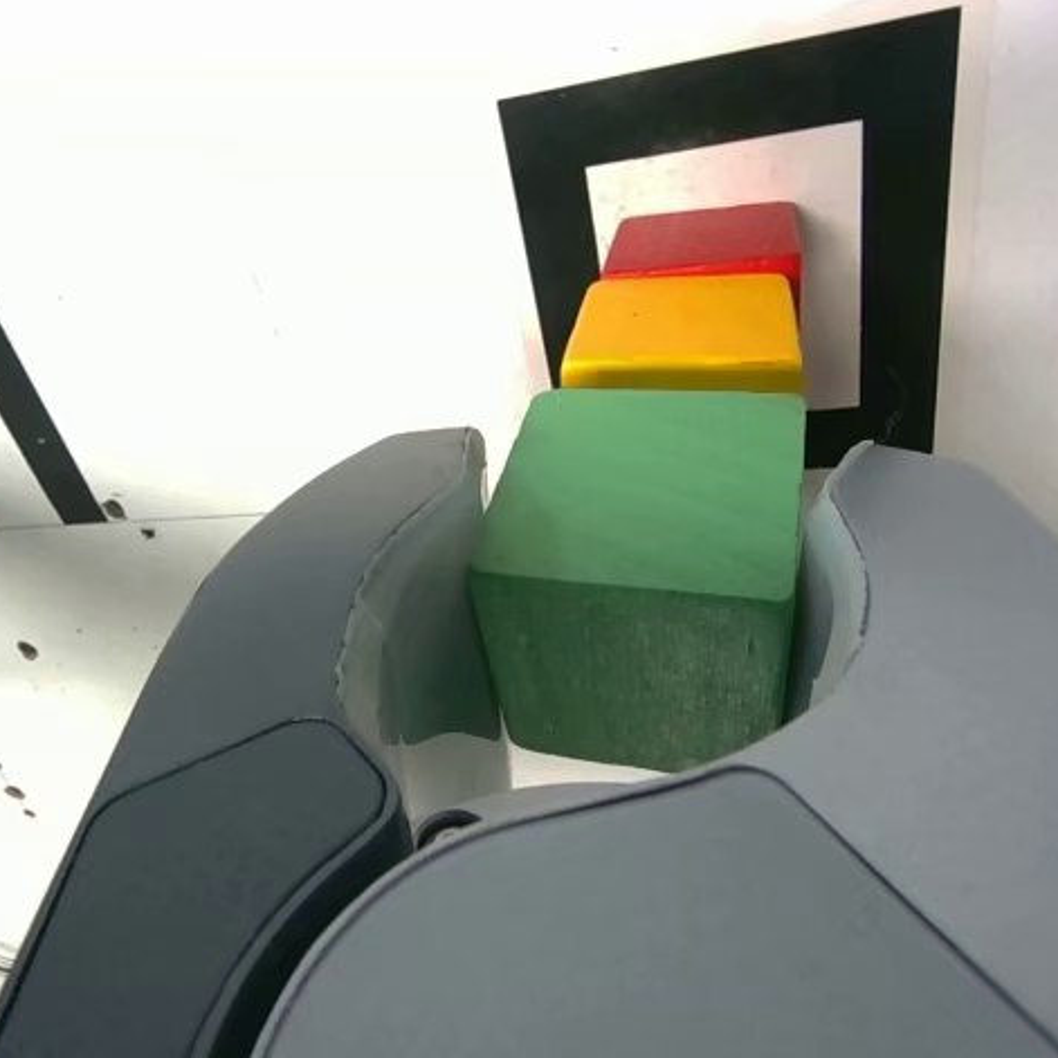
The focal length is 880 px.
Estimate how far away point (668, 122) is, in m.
0.198
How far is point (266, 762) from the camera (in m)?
0.075
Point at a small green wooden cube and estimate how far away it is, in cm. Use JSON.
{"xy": [636, 562], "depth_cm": 10.8}
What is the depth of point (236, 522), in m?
0.299
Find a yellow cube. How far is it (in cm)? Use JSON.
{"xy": [686, 333], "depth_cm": 15.2}
